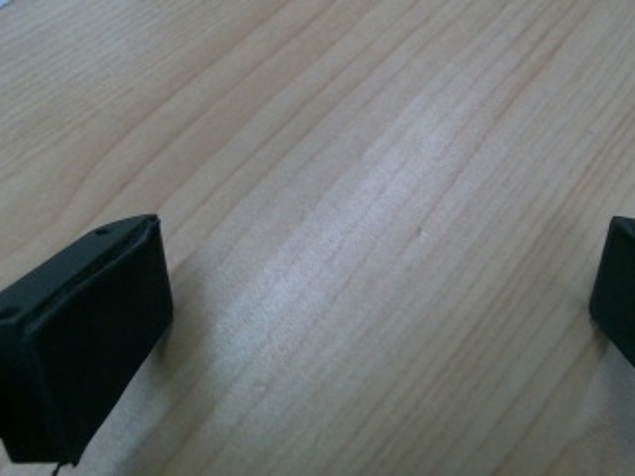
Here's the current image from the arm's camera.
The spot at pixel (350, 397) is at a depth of 3.6 inches.
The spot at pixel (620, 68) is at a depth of 4.7 inches.
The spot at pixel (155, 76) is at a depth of 5.0 inches.
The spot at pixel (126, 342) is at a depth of 3.0 inches.
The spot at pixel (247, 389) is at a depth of 3.7 inches.
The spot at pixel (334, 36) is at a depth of 5.1 inches.
